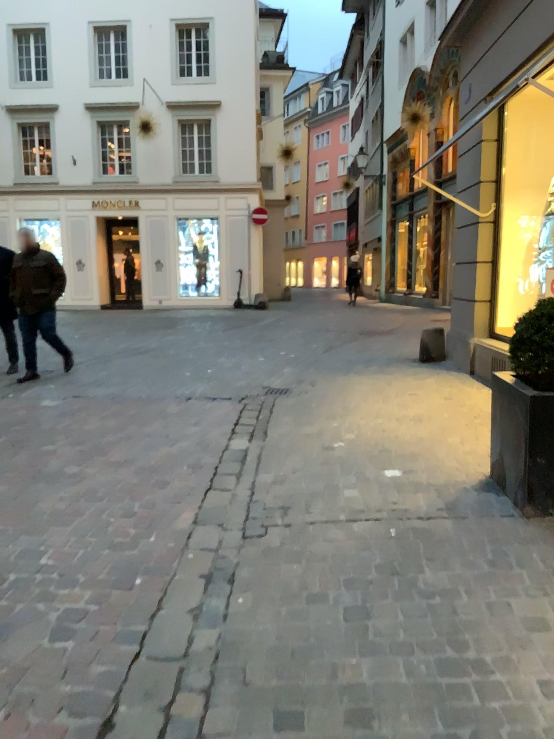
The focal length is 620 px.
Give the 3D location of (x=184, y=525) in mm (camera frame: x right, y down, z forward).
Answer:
(-440, 791, 2979)

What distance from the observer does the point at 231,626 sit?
2160 mm

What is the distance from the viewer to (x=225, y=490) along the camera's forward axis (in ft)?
11.2

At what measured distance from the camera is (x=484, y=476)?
344cm

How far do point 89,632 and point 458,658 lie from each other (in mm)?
1223

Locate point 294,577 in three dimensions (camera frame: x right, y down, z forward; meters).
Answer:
(0.07, 0.87, 2.47)

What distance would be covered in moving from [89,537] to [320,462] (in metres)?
1.53

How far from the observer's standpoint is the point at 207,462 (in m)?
3.89

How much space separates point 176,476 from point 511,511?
1.84 m

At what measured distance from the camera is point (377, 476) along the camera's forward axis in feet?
11.6

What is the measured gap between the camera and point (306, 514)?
3074mm

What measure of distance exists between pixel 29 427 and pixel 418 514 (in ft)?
10.1

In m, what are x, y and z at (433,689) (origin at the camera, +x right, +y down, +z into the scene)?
(0.46, 0.96, 1.80)

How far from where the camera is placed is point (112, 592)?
2.37 meters

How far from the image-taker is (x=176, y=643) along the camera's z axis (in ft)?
6.78

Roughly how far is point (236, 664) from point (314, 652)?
0.25m

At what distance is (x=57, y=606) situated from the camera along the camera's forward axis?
7.41ft

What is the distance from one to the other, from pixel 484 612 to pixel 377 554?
0.54 meters
